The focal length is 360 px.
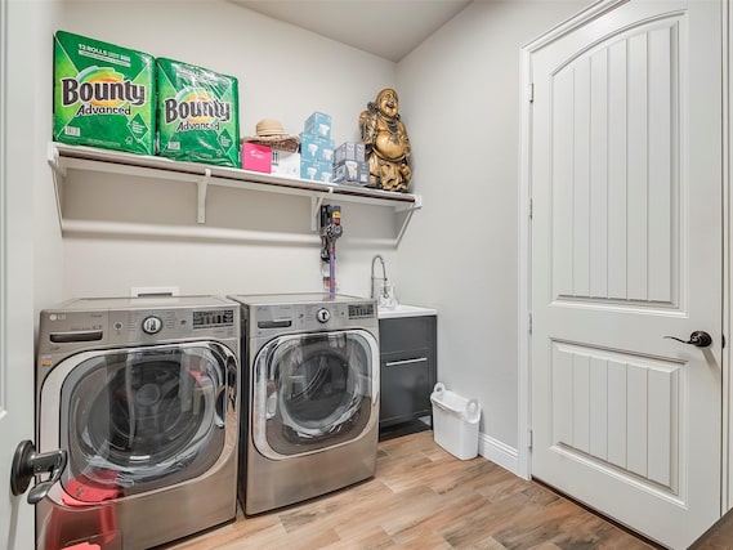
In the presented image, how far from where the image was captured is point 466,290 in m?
2.36

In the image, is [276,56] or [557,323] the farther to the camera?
[276,56]

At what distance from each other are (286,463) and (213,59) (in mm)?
2466

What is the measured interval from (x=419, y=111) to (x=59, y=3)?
2.23 m

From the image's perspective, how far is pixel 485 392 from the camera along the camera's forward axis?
87.4 inches

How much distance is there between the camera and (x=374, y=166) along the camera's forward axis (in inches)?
104

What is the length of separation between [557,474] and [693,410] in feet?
2.40

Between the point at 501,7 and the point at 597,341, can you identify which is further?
the point at 501,7

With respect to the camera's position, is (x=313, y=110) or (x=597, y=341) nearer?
(x=597, y=341)

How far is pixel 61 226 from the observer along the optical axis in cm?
185

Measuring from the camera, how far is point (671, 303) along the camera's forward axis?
148 centimetres

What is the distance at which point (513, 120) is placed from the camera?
207 centimetres

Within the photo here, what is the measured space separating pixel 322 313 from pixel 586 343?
4.26ft

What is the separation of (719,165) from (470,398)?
167 cm

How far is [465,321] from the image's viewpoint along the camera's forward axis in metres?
2.37

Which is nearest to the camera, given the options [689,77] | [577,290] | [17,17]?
[17,17]

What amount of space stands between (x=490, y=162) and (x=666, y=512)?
1870 millimetres

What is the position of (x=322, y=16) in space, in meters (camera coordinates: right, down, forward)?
(-0.31, -1.81, 2.49)

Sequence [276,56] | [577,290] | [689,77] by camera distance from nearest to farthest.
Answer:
1. [689,77]
2. [577,290]
3. [276,56]

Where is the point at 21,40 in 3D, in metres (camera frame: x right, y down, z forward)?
(-0.48, -0.33, 0.49)

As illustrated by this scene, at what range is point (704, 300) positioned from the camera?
1383mm

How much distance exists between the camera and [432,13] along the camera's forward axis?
8.01 ft

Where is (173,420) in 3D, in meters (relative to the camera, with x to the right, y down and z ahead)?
(-0.82, 0.62, 1.50)
